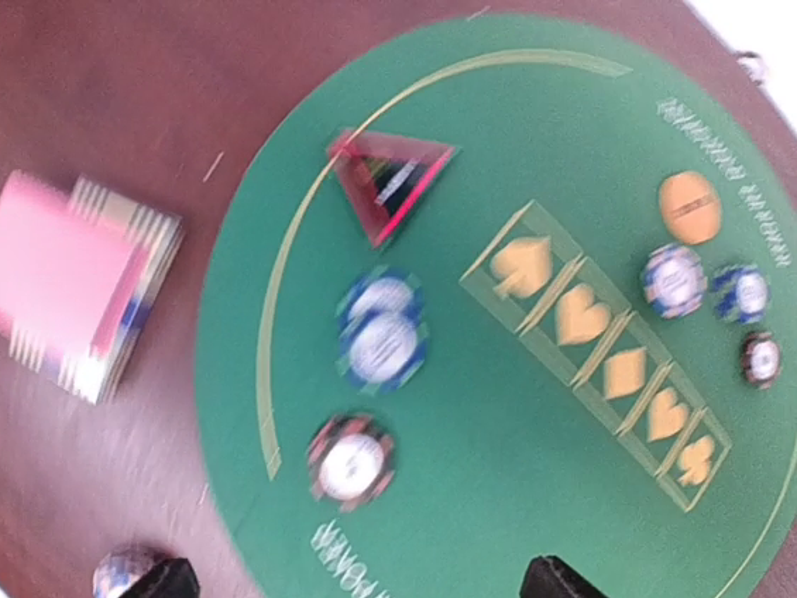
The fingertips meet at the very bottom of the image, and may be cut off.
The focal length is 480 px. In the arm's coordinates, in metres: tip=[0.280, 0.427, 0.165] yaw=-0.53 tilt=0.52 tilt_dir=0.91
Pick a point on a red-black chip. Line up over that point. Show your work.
Red-black chip: pixel (350, 460)
Spot straight below the gripper: (338, 476)
Gap right in the picture ≈ 0.006 m
Gap up in the picture ≈ 0.008 m
Picture right, in the arm's axes = (cos(yaw), sin(yaw)) = (cos(-0.53), sin(-0.53)) = (0.863, -0.506)
Picture up, in the arm's axes = (-sin(yaw), cos(yaw)) = (0.506, 0.863)
Move = gap right · picture right + gap up · picture up = 0.006 · (0.863, -0.506) + 0.008 · (0.506, 0.863) = (0.009, 0.004) m
Target = tip + move = (0.280, 0.427) + (0.009, 0.004) = (0.289, 0.431) m
Distance to move = √(0.009² + 0.004²) = 0.010 m
Lined up already (within 0.02 m)? 0.010 < 0.02, so yes
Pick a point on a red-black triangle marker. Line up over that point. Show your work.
Red-black triangle marker: pixel (390, 177)
Spot straight below the gripper: (338, 476)
Gap right in the picture ≈ 0.028 m
Gap up in the picture ≈ 0.151 m
Picture right, in the arm's axes = (cos(yaw), sin(yaw)) = (cos(-0.53), sin(-0.53)) = (0.863, -0.506)
Picture up, in the arm's axes = (-sin(yaw), cos(yaw)) = (0.506, 0.863)
Move = gap right · picture right + gap up · picture up = 0.028 · (0.863, -0.506) + 0.151 · (0.506, 0.863) = (0.101, 0.116) m
Target = tip + move = (0.280, 0.427) + (0.101, 0.116) = (0.381, 0.543) m
Distance to move = √(0.101² + 0.116²) = 0.154 m
Lined up already (within 0.02 m)? 0.154 ≥ 0.02, so no
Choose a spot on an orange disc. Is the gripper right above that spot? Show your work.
Orange disc: pixel (693, 208)
Spot straight below the gripper: (338, 476)
Gap right in the picture ≈ 0.241 m
Gap up in the picture ≈ 0.155 m
Picture right, in the arm's axes = (cos(yaw), sin(yaw)) = (cos(-0.53), sin(-0.53)) = (0.863, -0.506)
Picture up, in the arm's axes = (-sin(yaw), cos(yaw)) = (0.506, 0.863)
Move = gap right · picture right + gap up · picture up = 0.241 · (0.863, -0.506) + 0.155 · (0.506, 0.863) = (0.286, 0.012) m
Target = tip + move = (0.280, 0.427) + (0.286, 0.012) = (0.566, 0.439) m
Distance to move = √(0.286² + 0.012²) = 0.286 m
Lined up (within 0.02 m)? 0.286 ≥ 0.02, so no
